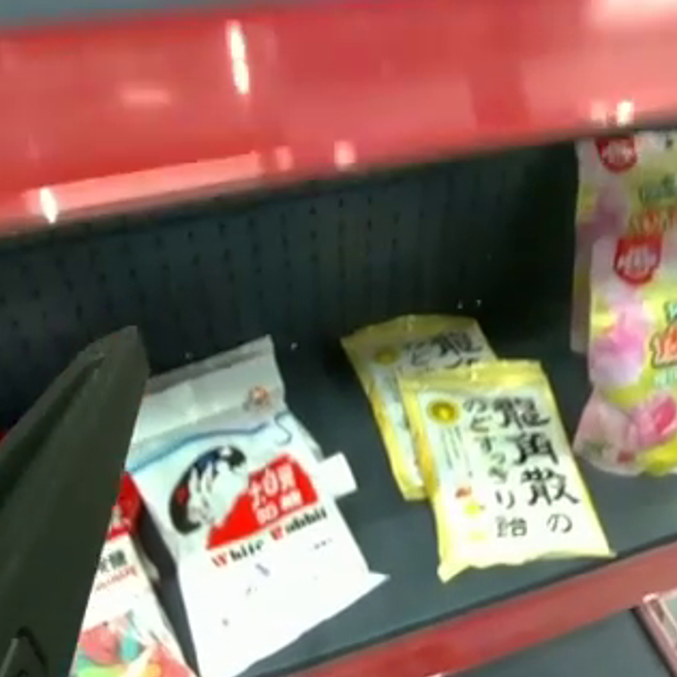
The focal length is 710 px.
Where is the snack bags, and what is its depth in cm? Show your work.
Location: (508, 463)
Endpoints: (424, 483), (571, 451)
Size in pixels = √((571 − 424)² + (483 − 451)²) = 150 px
Real size ≈ 12.5 cm
Depth = focal length × real size / size in pixels = 710 × 12.5 / 150 = 59.2 cm
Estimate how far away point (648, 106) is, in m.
0.194
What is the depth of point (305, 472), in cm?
52.3
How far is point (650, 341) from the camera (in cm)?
50.2
